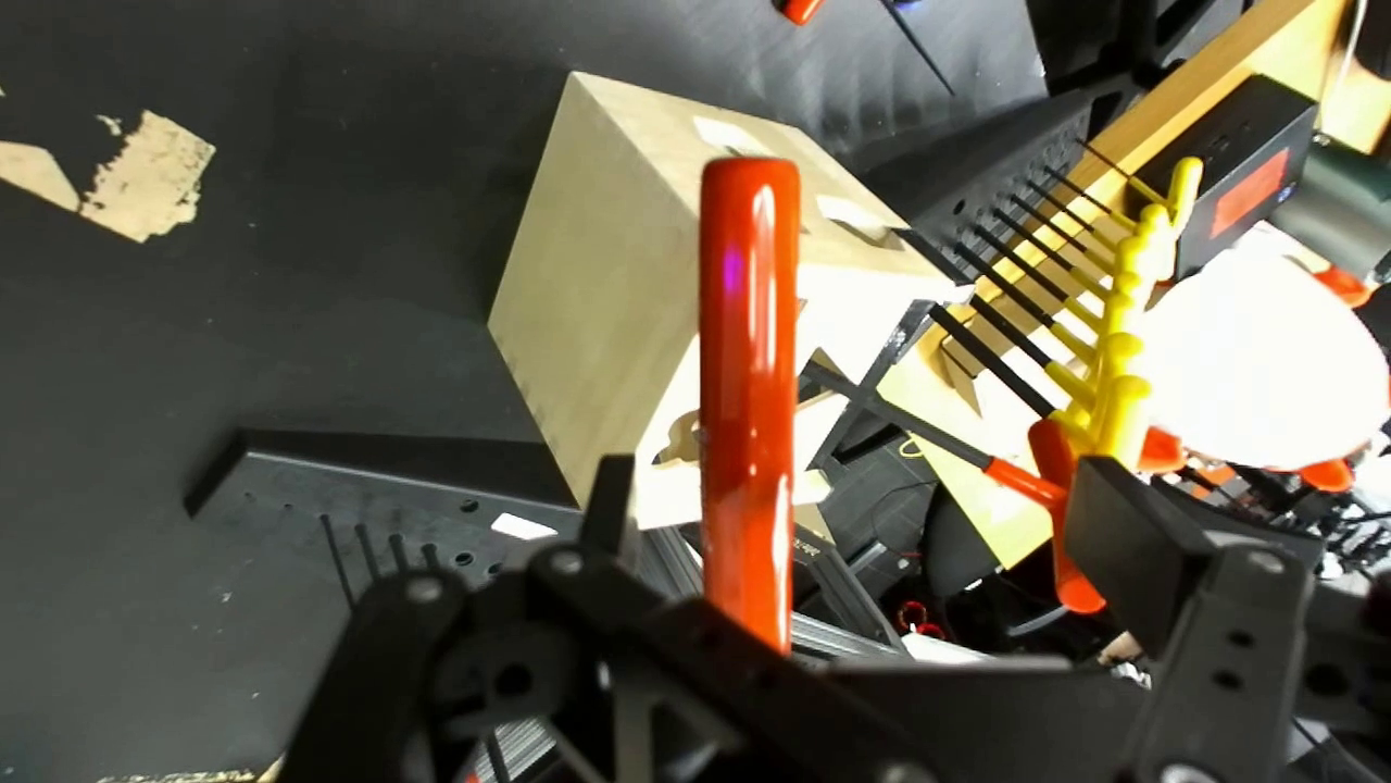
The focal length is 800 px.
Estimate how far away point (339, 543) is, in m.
0.445
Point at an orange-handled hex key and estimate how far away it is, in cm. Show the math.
Pixel: (750, 380)
Edges: (700, 404), (794, 405)
Span in the image = sqrt((794 - 700)^2 + (405 - 404)^2) = 94 px
Physical span: about 1.9 cm
Depth = focal length * physical span / span in the image = 800 * 1.9 / 94 = 16.2 cm
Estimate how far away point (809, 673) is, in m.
0.086
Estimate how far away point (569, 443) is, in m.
0.353
